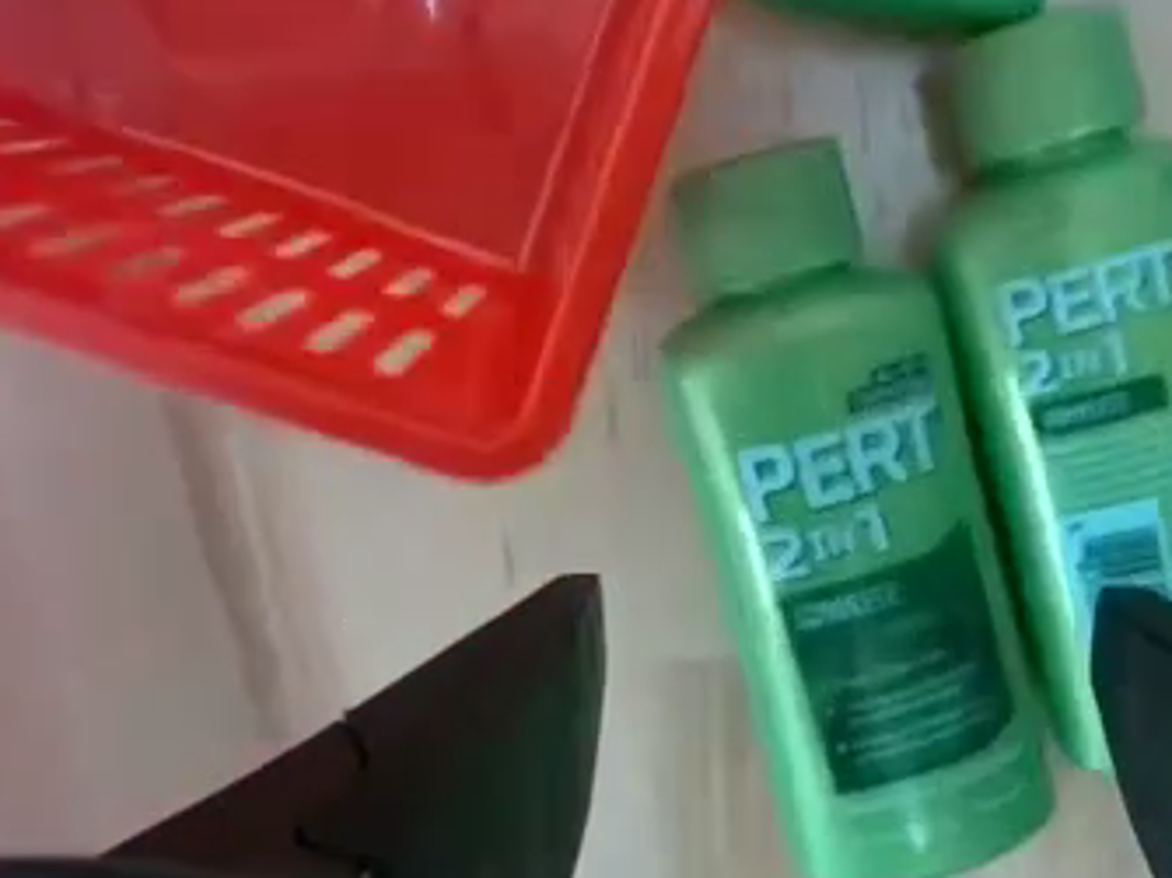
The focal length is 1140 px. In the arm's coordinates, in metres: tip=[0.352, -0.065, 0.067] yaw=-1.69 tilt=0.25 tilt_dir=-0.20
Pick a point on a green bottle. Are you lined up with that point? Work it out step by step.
Green bottle: at (813, 369)
Spot straight below the gripper: (820, 549)
Offset right in the image ≈ -0.001 m
Offset up in the image ≈ 0.024 m
Image right, in the arm's axes = (cos(yaw), sin(yaw)) = (cos(-1.69), sin(-1.69)) = (-0.119, -0.993)
Image up, in the arm's axes = (-sin(yaw), cos(yaw)) = (0.993, -0.119)
Move = offset right · image right + offset up · image up = -0.001 · (-0.119, -0.993) + 0.024 · (0.993, -0.119) = (0.024, -0.002) m
New position = tip + move = (0.352, -0.065) + (0.024, -0.002) = (0.376, -0.067) m
Length of the move = √(0.024² + (-0.002)²) = 0.024 m
Lined up (within 0.02 m)? 0.024 ≥ 0.02, so no
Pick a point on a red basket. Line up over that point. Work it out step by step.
Red basket: at (190, 71)
Spot straight below the gripper: (820, 549)
Offset right in the image ≈ -0.086 m
Offset up in the image ≈ 0.064 m
Image right, in the arm's axes = (cos(yaw), sin(yaw)) = (cos(-1.69), sin(-1.69)) = (-0.119, -0.993)
Image up, in the arm's axes = (-sin(yaw), cos(yaw)) = (0.993, -0.119)
Move = offset right · image right + offset up · image up = -0.086 · (-0.119, -0.993) + 0.064 · (0.993, -0.119) = (0.074, 0.078) m
New position = tip + move = (0.352, -0.065) + (0.074, 0.078) = (0.426, 0.013) m
Length of the move = √(0.074² + 0.078²) = 0.108 m
Lined up before the move (within 0.02 m)? 0.108 ≥ 0.02, so no
